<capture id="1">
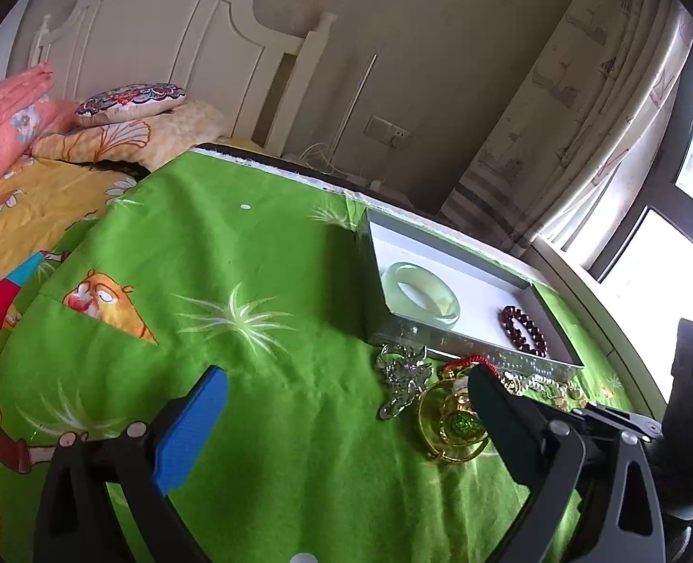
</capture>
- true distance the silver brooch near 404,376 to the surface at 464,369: 58 mm
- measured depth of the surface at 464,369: 208 mm
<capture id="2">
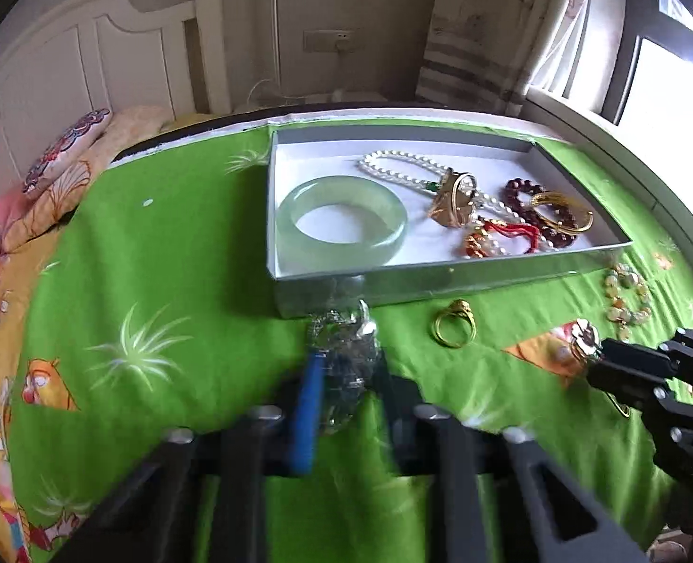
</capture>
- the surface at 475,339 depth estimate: 146 mm
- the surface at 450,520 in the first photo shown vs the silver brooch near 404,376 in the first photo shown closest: the surface at 450,520 in the first photo shown
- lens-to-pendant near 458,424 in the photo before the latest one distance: 166 mm
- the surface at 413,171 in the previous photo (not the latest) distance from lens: 1085 mm
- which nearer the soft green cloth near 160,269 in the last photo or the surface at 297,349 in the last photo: the surface at 297,349 in the last photo
